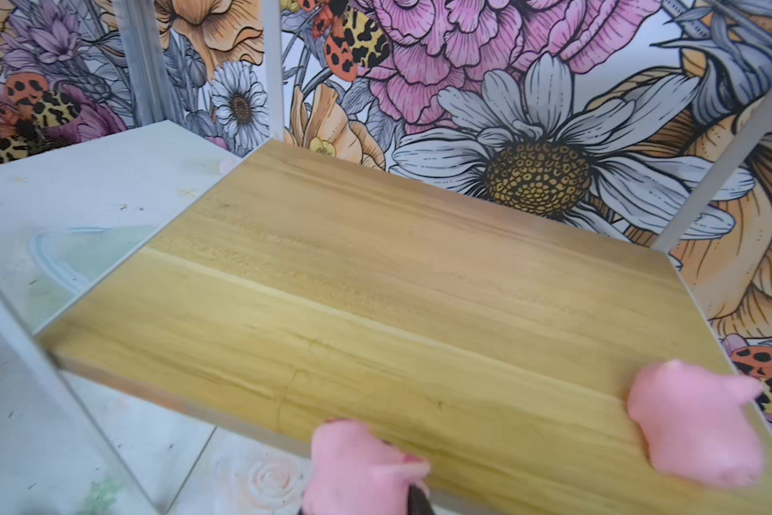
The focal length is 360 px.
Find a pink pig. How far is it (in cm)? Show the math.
Pixel: (685, 403)
Edge pixels: (685, 477), (709, 372)
Size in the image = sqrt((709 - 685)**2 + (477 - 372)**2) = 108 px
Actual size ~ 3.7 cm
Distance from the camera = focal length * actual size / size in the image = 360 * 3.7 / 108 = 12.3 cm
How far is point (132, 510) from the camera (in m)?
0.239
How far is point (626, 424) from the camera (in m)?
0.145
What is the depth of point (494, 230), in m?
0.231
